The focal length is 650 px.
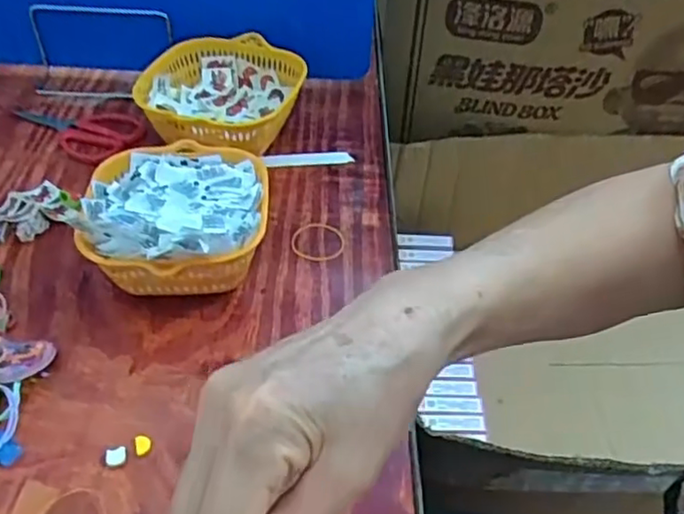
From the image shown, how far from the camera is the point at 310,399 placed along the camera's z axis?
22.2cm

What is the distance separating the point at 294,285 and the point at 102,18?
39.7cm

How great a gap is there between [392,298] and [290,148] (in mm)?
424

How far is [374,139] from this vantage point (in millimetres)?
671

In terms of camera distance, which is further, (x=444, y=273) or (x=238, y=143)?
(x=238, y=143)

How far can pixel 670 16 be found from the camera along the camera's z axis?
745 millimetres

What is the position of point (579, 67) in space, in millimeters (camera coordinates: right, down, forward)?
(286, -227, 785)

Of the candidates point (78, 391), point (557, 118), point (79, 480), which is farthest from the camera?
point (557, 118)

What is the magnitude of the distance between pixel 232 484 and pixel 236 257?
0.852 ft

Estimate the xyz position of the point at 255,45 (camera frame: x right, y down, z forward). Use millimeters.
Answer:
(-88, -215, 665)

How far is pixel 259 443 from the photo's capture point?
21.4cm

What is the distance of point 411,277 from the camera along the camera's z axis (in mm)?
285

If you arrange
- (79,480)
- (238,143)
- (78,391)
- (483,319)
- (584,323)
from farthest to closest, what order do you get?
(238,143) > (78,391) > (79,480) > (584,323) > (483,319)

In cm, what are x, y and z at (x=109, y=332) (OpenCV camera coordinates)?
(-17.2, 5.6, 48.3)

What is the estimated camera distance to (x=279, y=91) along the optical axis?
656mm

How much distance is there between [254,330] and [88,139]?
293 mm

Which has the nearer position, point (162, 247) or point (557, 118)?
point (162, 247)

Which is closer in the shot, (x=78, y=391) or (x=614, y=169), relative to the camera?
(x=78, y=391)

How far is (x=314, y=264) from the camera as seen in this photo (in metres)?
0.54

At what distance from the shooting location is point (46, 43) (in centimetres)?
73.4

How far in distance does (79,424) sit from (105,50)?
1.586ft

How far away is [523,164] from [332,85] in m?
0.31

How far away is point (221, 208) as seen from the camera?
0.51 meters
